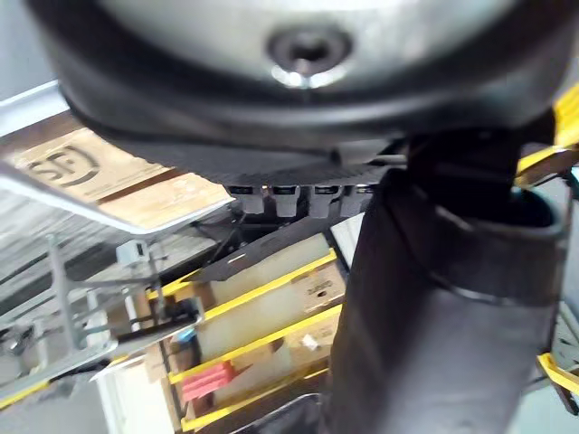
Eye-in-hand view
**distance from camera to the slim housing at 426,316? Give it in cm. Digits only.**
5.1

**what is distance of pixel 362,241 to the camera
Give it in cm. Digits only.**
7.0

**I need the actual distance from pixel 349,410 to the slim housing at 426,316, not the on-screen one. Give it in cm. Digits only.**
3.9

